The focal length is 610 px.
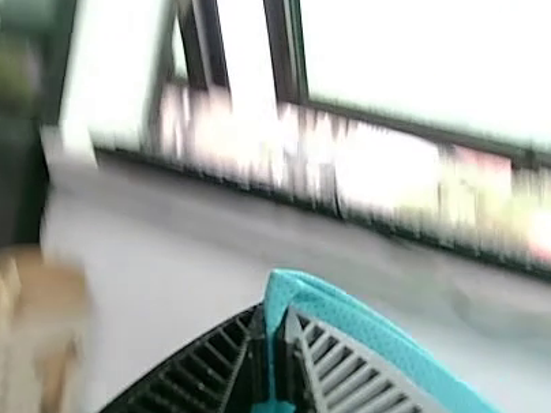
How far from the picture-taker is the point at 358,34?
24.48 inches

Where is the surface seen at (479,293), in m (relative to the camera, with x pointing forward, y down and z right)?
(0.494, 0.071, 0.166)

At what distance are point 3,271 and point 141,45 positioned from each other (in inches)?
8.82

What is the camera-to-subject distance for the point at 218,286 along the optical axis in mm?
549

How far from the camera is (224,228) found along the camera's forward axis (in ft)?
1.77

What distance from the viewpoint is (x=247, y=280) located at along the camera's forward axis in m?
0.54

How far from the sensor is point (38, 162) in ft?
1.91

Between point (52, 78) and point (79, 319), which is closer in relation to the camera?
point (79, 319)

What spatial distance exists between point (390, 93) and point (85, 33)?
0.29 m

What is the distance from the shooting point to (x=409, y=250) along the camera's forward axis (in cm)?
51.0

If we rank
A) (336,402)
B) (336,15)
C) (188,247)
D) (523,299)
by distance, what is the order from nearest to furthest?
(336,402), (523,299), (188,247), (336,15)

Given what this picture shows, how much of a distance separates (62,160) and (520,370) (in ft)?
1.44

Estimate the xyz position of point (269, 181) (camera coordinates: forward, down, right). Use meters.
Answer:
(0.529, -0.021, -0.005)

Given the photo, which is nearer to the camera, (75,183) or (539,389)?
(539,389)

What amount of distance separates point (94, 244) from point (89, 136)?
0.10m

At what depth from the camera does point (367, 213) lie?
1.682 ft

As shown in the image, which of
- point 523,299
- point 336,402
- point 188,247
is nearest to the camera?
point 336,402

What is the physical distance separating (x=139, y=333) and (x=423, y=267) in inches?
10.50

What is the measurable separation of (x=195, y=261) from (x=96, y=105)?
0.547 ft

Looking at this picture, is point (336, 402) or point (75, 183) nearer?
point (336, 402)

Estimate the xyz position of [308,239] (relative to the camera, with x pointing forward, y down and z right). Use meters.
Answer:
(0.531, 0.028, 0.029)

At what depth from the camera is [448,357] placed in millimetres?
510

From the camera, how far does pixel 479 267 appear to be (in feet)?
1.62
